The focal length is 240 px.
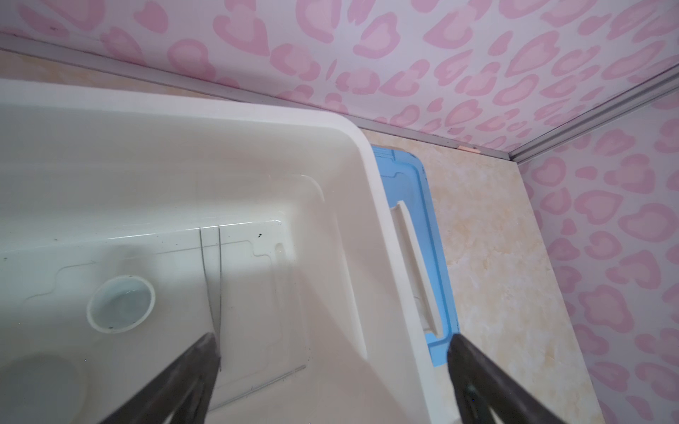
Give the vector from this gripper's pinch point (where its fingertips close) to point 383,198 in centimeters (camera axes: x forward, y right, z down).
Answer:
(8.5, 4.0, -6.0)

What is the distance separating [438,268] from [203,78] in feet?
1.512

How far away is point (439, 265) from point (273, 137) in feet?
1.123

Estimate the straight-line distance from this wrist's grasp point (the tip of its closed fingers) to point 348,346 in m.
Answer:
0.133

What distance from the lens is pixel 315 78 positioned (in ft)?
1.242

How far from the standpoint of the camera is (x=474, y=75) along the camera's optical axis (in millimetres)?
407

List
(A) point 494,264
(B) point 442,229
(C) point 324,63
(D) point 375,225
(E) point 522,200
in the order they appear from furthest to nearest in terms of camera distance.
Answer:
(E) point 522,200 → (A) point 494,264 → (B) point 442,229 → (C) point 324,63 → (D) point 375,225

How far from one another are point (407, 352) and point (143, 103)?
20.9 centimetres

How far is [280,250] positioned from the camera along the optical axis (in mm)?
304

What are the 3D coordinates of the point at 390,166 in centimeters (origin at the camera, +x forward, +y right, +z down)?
(42.1, 10.6, -7.4)

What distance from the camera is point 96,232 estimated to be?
22.9 centimetres

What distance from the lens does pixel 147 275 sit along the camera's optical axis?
9.53 inches

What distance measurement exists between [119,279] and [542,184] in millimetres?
863

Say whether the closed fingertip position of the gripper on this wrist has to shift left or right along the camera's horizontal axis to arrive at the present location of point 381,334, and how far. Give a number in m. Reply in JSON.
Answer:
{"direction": "right", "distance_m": 0.038}

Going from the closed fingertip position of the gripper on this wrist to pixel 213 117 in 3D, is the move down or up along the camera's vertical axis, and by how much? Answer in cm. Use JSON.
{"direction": "up", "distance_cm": 10.5}

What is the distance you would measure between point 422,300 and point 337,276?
7.7 centimetres

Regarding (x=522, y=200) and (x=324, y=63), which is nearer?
(x=324, y=63)

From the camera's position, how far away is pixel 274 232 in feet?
1.009

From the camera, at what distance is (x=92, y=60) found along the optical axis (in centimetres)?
29.5

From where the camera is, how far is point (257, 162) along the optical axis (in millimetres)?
200

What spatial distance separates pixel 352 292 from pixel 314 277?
2.71 inches

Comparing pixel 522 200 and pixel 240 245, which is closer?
pixel 240 245

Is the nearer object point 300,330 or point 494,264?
point 300,330

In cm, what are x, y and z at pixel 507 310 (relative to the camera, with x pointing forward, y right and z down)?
(45.3, 33.7, 17.7)

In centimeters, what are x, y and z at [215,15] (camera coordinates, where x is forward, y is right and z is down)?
(28.3, -13.7, -21.8)

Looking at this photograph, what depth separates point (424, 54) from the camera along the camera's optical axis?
361 millimetres

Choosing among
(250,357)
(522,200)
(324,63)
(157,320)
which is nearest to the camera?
(157,320)
